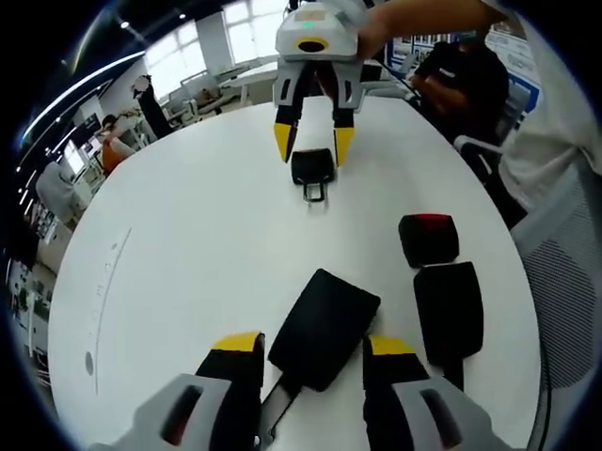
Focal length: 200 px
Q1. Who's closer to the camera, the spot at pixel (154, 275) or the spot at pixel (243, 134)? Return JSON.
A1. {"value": "spot at pixel (154, 275)"}

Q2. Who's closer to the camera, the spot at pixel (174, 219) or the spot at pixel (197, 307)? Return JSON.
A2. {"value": "spot at pixel (197, 307)"}

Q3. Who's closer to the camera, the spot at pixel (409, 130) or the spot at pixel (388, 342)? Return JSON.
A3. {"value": "spot at pixel (388, 342)"}

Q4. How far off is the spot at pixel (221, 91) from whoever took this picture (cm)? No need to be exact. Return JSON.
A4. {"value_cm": 192}

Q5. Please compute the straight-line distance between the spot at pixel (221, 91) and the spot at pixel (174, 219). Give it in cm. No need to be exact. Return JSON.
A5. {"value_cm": 277}

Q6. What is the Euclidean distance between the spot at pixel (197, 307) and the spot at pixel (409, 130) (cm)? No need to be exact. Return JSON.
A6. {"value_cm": 43}

